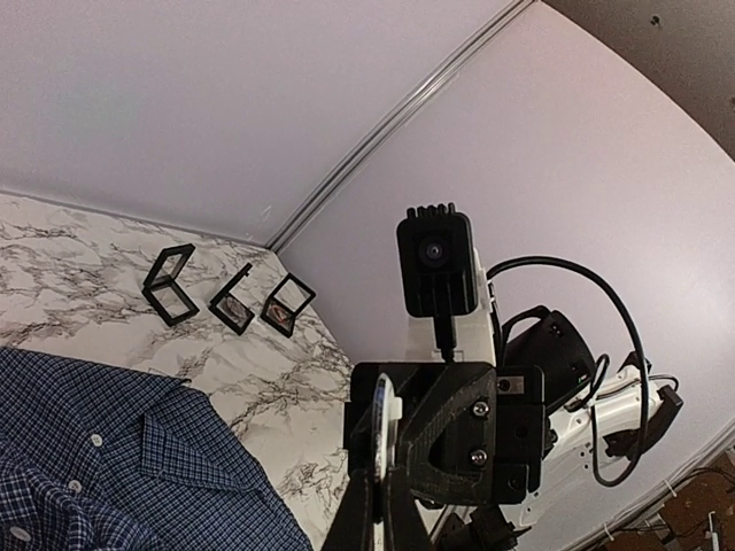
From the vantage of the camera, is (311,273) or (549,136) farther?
(311,273)

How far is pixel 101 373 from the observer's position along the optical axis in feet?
1.066

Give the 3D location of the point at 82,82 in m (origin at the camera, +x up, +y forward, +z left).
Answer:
(0.266, 0.364, 0.389)

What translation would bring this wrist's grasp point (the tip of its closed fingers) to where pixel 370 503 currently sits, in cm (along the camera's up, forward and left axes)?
(0.5, -1.7, 0.2)

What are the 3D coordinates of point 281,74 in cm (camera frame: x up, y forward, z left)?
(35.9, 58.9, 16.1)

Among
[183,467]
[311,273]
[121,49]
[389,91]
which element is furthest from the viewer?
[311,273]

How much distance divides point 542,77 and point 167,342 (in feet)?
2.951

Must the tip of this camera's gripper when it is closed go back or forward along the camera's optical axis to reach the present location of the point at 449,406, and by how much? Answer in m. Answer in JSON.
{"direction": "forward", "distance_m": 0.039}

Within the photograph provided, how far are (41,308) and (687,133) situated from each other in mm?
1136

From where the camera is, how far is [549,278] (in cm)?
71.9

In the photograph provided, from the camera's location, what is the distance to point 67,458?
23.2 cm

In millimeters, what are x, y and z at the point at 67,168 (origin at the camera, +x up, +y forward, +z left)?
(172, 438, 463)

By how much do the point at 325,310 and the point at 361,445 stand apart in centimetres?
81.3

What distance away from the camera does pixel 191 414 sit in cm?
38.8

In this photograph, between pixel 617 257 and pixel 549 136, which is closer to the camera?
pixel 617 257

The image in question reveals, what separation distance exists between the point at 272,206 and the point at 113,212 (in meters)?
0.376

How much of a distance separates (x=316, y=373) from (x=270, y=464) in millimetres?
255

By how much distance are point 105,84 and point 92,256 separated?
0.241m

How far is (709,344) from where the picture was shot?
0.566 metres

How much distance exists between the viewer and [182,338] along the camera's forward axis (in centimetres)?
49.2

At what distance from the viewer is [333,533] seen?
0.064m

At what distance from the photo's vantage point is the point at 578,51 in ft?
2.318

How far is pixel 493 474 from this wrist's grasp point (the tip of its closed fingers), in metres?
0.089

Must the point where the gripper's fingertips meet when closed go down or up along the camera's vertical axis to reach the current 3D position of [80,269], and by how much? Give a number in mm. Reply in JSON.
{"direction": "up", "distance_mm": 71}

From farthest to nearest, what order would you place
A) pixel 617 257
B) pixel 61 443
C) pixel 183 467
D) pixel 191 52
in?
pixel 617 257, pixel 191 52, pixel 183 467, pixel 61 443

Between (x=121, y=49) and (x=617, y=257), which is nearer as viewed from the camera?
(x=121, y=49)

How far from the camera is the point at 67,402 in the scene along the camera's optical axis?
0.850ft
